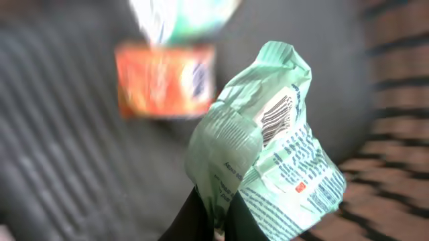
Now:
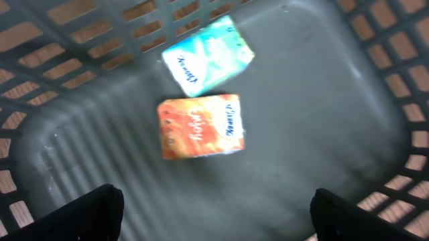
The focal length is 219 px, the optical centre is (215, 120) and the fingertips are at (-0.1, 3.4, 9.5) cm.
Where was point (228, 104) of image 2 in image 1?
[199, 63]
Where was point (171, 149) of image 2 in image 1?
[131, 106]
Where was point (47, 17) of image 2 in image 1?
out of view
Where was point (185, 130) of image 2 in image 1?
[147, 87]
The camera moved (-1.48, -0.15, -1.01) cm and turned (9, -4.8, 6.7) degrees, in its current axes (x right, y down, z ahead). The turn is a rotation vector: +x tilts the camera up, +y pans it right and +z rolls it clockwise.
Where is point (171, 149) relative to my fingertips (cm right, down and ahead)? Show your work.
In image 1: (131, 106)
Lens distortion: small
Without the rotation = (131, 106) rotated by (-9, 4.8, -6.7) degrees = (152, 149)
Shift in x = 152 - 171 = -19 px
Pixels from centre = 152 - 215 = -63 px
Depth = (focal length · move right - pixels from centre · move ahead) / shift = (219 · (-1.48) - (-63) · (-1.01)) / (-19) = (-324.12 - 63.63) / (-19) = -387.75 / (-19) = 20.4 cm
Right of the camera = (x - centre x) · depth / focal length = (171 - 215) · 20.4 / 219 = -4.1 cm
Down from the camera = (y - centre y) · depth / focal length = (149 - 120) · 20.4 / 219 = 2.7 cm
Offset = (right, down, depth) - fingertips = (-4.1, 2.7, 20.4) - (-0.1, 3.4, 9.5) = (-4.0, -0.7, 10.9) cm
Is that point where the fingertips would close? no
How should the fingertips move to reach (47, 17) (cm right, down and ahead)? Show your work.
In image 1: out of view, so can't triangulate
Depth by eye ≈ 12.3 cm
Right of the camera ≈ -9.6 cm
Down from the camera ≈ -5.9 cm
Offset = (right, down, depth) - fingertips = (-9.6, -5.9, 12.3) - (-0.1, 3.4, 9.5) = (-9.5, -9.3, 2.8) cm
Is that point where the fingertips would close? no
